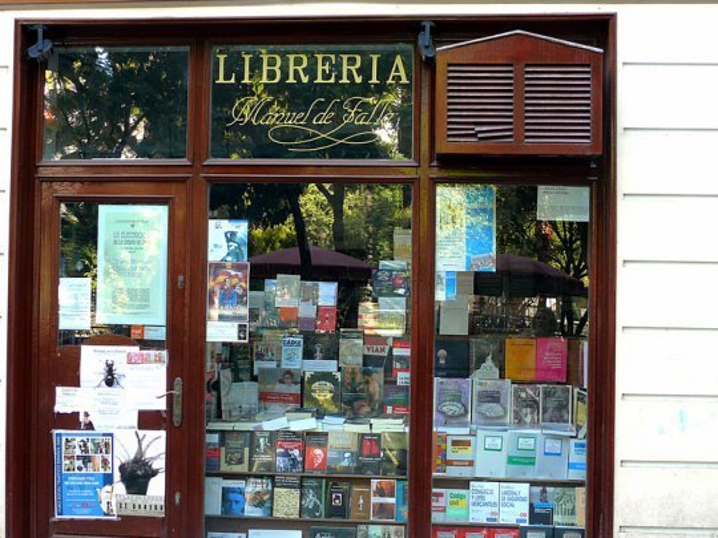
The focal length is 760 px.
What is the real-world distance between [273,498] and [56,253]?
1.98 metres

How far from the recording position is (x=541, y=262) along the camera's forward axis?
450 cm

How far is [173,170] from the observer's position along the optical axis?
14.8ft

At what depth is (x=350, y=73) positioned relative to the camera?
15.0ft

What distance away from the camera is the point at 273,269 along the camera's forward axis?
4.62 metres

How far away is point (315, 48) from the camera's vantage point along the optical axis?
456 cm

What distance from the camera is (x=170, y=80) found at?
459 centimetres

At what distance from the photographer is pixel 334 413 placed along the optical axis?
467cm

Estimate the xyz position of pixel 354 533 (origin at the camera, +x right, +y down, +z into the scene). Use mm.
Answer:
(-28, 1577, 4539)

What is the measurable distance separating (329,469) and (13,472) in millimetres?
1828

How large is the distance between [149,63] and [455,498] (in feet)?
10.5

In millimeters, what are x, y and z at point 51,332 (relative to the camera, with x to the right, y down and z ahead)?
(-1841, 382, 4536)

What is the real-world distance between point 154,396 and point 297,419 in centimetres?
86

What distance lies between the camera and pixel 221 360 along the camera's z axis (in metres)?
4.57

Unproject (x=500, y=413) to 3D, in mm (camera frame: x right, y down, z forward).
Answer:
(853, 873, 4599)

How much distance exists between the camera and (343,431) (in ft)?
15.2

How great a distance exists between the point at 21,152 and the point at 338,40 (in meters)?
1.98

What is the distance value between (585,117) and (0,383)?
11.9 feet
